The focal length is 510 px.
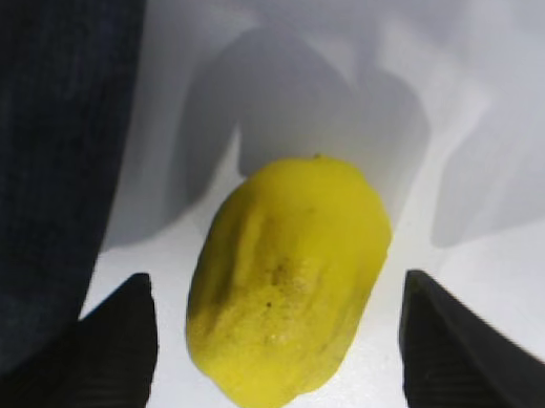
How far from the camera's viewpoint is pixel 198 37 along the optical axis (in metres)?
0.156

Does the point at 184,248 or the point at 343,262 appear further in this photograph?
the point at 184,248

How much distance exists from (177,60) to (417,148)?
0.255 feet

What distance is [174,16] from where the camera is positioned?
0.157 metres

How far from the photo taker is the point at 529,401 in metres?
0.069

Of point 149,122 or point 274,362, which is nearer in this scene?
point 274,362

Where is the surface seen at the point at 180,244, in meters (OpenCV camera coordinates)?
(-0.033, 0.015, 0.184)

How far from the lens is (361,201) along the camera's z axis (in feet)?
0.408

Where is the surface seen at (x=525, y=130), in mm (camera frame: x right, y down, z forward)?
(65, -19, 132)

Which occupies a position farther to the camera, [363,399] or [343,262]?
[363,399]

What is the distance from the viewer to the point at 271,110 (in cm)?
15.4

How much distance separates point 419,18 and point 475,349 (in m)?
0.089

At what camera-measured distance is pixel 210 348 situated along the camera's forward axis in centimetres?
12.4

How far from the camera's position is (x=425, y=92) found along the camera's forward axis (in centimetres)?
13.9

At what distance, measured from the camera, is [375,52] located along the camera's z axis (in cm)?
14.0

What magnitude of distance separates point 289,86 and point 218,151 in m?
0.032

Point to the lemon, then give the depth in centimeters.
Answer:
(287, 296), 11.6 centimeters

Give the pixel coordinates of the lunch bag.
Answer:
(32, 156)
